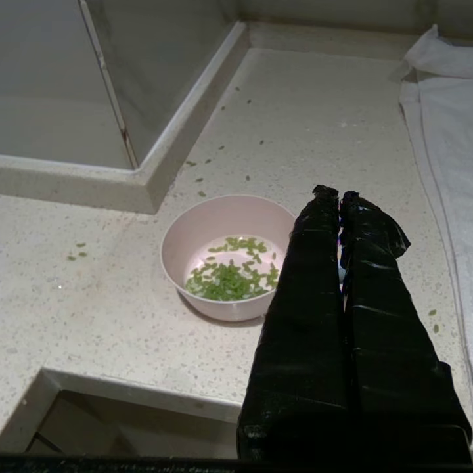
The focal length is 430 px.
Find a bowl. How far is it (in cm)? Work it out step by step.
Position in the image: (230, 215)
Edge pixels: (164, 236), (269, 267)
Apparent size = sqrt((269 - 164)**2 + (267 - 236)**2) = 109 px
Actual size ~ 9.6 cm
Distance = focal length * actual size / apparent size = 430 * 9.6 / 109 = 37.9 cm
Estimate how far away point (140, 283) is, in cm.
38.5
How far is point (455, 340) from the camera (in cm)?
35.0
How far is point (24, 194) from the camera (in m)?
0.45
